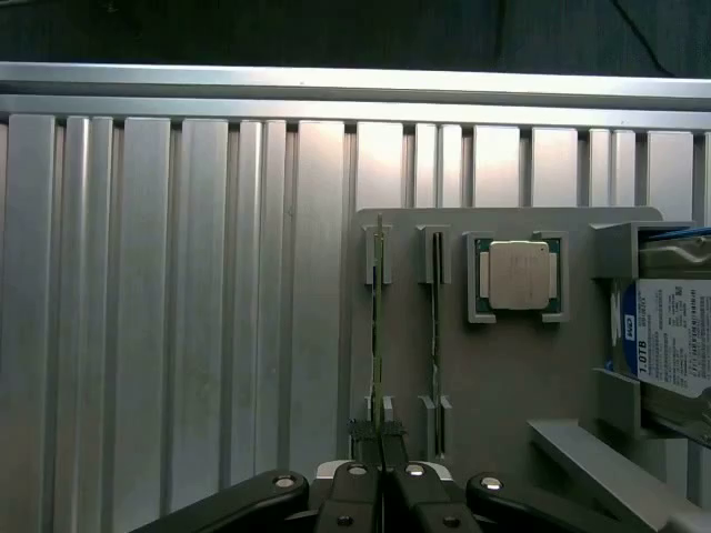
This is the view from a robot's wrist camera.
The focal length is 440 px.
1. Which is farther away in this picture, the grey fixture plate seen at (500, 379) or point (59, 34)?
point (59, 34)
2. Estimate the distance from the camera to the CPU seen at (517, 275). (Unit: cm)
27.3
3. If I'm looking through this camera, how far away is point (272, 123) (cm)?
29.7
